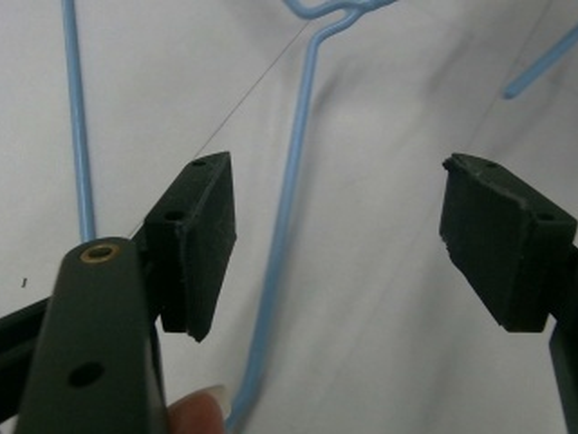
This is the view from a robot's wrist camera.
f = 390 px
Distance of point (513, 192) from the lens?

The estimated depth of point (513, 192) from the camera is 0.083 m.

How far from the camera would you say point (495, 62) is?

The estimated depth of point (495, 62) from the camera is 0.178 m.

am i right that point (340, 28) is further from camera than point (42, 263)

Yep.

